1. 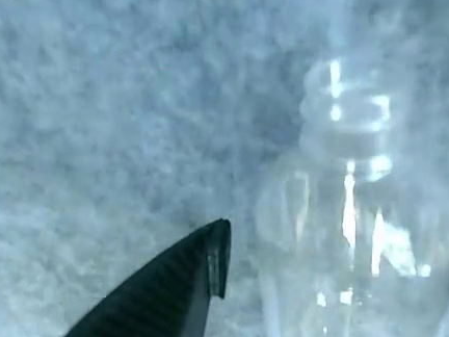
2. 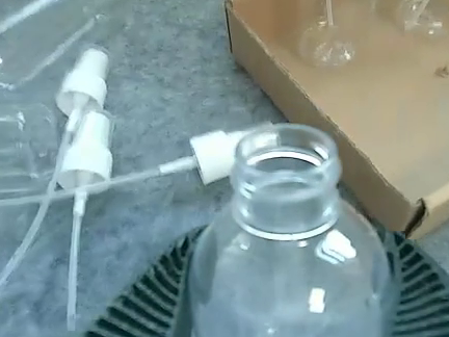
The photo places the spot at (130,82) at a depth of 0.28 m.
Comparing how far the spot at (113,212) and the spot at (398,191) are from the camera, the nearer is the spot at (398,191).
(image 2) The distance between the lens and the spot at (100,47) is 0.30 m.
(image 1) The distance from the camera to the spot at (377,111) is 0.10 m.
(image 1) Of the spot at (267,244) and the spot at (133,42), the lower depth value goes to the spot at (133,42).
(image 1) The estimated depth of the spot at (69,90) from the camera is 0.11 m.
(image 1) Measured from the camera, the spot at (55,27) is 0.10 m away.
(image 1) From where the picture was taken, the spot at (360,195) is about 0.11 m away.
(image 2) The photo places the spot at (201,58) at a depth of 0.28 m.
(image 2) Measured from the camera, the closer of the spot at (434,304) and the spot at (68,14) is the spot at (434,304).
